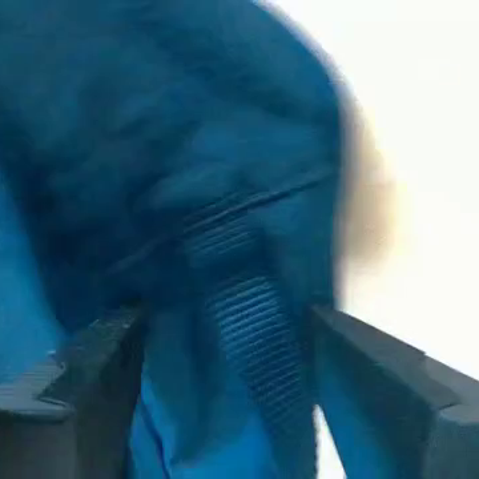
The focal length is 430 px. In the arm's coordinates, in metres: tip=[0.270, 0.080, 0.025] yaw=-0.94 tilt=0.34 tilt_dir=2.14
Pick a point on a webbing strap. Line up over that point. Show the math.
Webbing strap: pixel (250, 319)
Where the gripper would land: (226, 319)
Gap right in the picture ≈ 0.006 m
Gap up in the picture ≈ 0.000 m
Picture right, in the arm's axes = (cos(yaw), sin(yaw)) = (cos(-0.94), sin(-0.94)) = (0.590, -0.808)
Picture up, in the arm's axes = (-sin(yaw), cos(yaw)) = (0.808, 0.590)
Move = gap right · picture right + gap up · picture up = 0.006 · (0.590, -0.808) + 0.000 · (0.808, 0.590) = (0.004, -0.005) m
Goal = tip + move = (0.270, 0.080) + (0.004, -0.005) = (0.274, 0.075) m
Length of the move = √(0.004² + (-0.005)²) = 0.006 m
Lined up already (within 0.02 m)? 0.006 < 0.02, so yes
